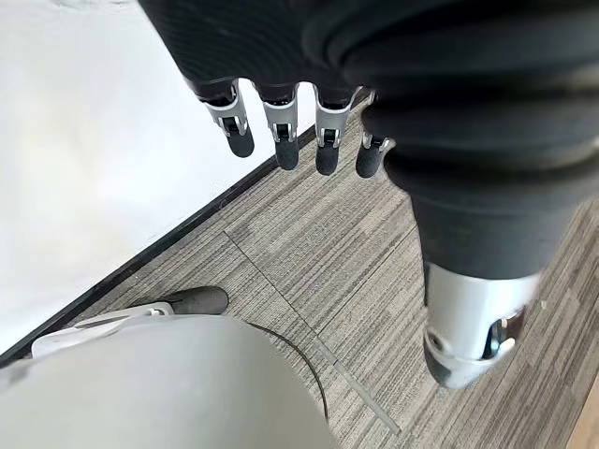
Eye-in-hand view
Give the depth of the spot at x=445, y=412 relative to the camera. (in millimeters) Approximately 712 mm.
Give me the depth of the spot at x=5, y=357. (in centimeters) 44.8 cm from the camera.
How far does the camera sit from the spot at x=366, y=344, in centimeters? Depth: 66.3 cm.
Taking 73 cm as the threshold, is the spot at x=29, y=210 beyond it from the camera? no
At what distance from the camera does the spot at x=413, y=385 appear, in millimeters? The depth is 690 mm.
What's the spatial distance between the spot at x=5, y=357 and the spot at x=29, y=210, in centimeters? Roughly 30.5 cm.
